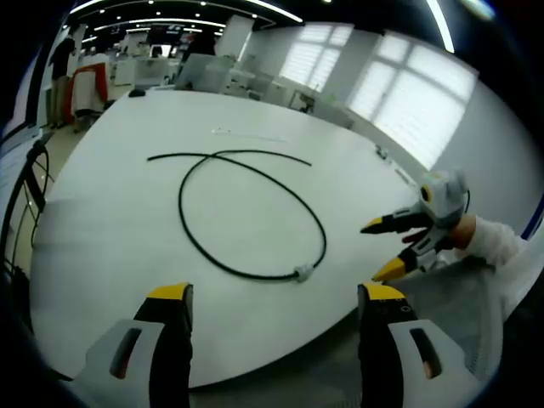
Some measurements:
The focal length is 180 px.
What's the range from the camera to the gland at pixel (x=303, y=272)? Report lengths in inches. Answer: 10.2 in
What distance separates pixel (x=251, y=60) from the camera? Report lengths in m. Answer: 4.178 m
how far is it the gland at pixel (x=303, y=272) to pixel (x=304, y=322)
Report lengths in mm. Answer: 79 mm
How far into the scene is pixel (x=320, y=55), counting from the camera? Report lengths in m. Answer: 2.417 m
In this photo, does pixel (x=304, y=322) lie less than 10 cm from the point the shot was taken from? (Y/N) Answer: N
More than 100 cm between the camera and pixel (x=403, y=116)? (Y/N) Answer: Y
